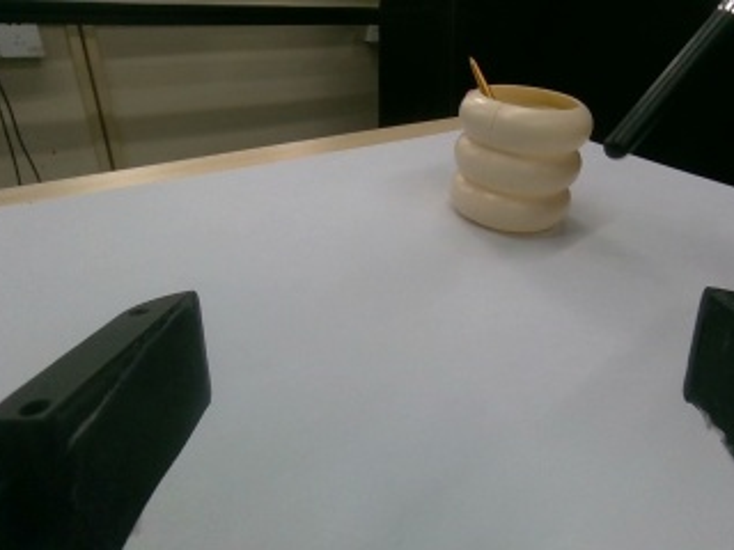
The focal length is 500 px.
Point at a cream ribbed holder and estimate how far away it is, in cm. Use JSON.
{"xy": [526, 131], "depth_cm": 35.4}
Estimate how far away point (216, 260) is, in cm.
33.3
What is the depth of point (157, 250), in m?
0.338
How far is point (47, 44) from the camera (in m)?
1.194
